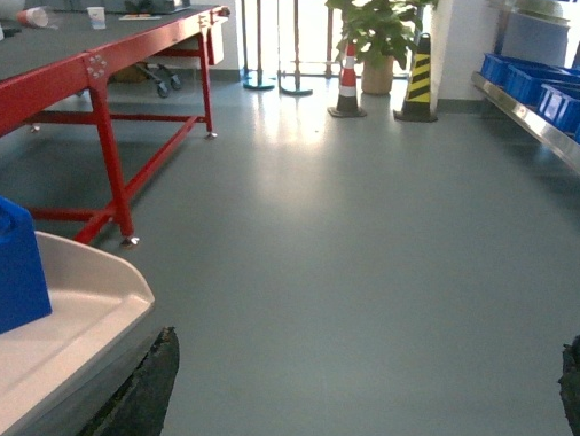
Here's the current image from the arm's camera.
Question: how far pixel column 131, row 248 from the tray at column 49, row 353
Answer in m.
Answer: 1.71 m

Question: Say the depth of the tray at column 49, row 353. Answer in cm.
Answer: 33 cm

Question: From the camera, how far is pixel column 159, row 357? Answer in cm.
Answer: 9 cm

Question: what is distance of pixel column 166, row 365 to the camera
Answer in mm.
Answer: 102 mm

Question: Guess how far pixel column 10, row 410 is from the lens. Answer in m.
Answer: 0.24 m

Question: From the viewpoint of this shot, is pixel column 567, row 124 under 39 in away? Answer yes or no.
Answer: No

